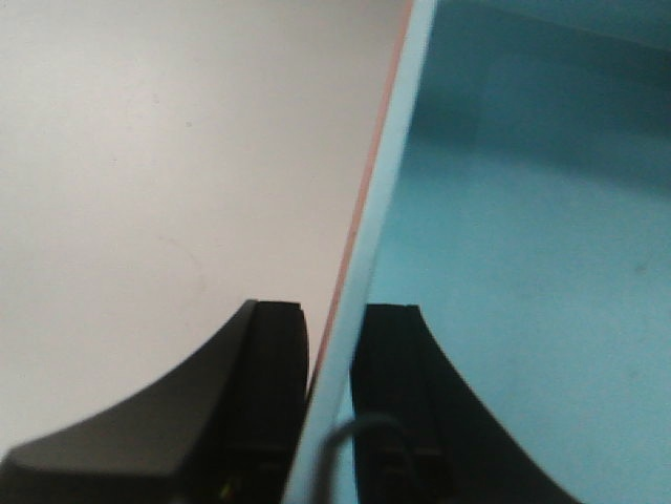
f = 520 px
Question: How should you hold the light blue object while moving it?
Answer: Grip its rim firmly, keep it steady

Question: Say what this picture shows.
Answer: It shows my two dark gripper fingers on either side of the raised rim of a light blue object, next to a pale surface.

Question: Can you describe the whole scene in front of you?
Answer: A pale, plain surface fills the left side of my view, and a light blue object with a raised rim fills the right. My dark gripper fingers reach in from the bottom, one on each side of the rim. The view is close up and slightly blurry.

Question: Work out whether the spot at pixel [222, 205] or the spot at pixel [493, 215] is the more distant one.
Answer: the spot at pixel [222, 205]

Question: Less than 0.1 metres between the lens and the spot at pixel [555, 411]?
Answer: nope

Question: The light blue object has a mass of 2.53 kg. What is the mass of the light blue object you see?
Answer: The light blue object has a mass of 2.53 kg.

